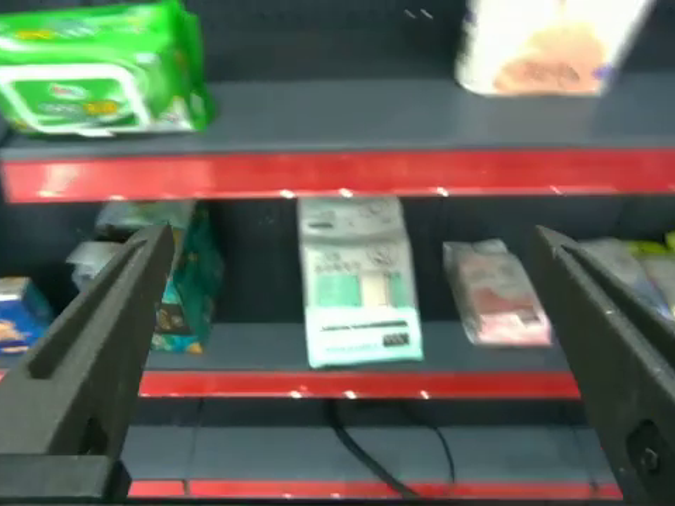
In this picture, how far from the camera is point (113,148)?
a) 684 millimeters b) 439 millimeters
b) 439 millimeters
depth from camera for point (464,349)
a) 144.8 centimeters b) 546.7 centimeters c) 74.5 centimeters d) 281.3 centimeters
c) 74.5 centimeters
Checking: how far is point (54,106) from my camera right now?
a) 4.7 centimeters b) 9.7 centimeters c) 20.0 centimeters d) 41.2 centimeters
d) 41.2 centimeters
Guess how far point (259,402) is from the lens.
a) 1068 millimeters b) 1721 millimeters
a) 1068 millimeters
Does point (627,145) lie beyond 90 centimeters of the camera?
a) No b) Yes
a) No
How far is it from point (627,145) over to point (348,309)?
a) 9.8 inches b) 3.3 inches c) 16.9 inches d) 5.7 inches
c) 16.9 inches
